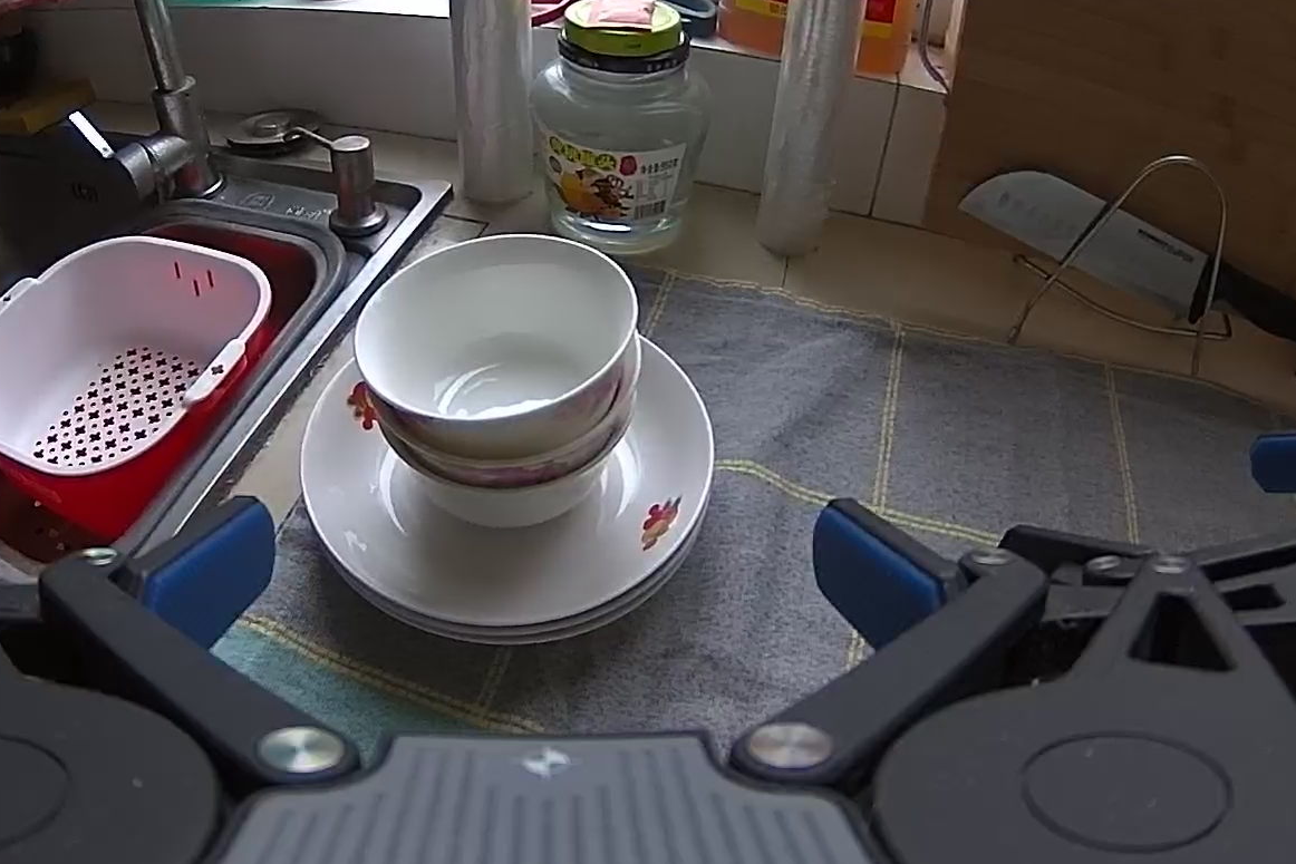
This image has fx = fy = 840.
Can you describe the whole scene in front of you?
I'm looking at a kitchen counter covered partly by a grey cloth with yellow lines, where white bowls are stacked on white plates decorated with red flowers. To the left is a sink holding a red and white strainer basket, and behind the dishes stand a glass jar and two rolls of clear plastic. On the right, a knife with a dark handle lies by a wire stand, and my gripper fingers with blue pads are in the foreground.
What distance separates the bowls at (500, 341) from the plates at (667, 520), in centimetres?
~10 cm
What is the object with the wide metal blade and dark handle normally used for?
Cutting and chopping food
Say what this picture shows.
It shows a stack of white bowls and plates on a cloth-covered kitchen counter beside a sink, with a robot gripper in the foreground.
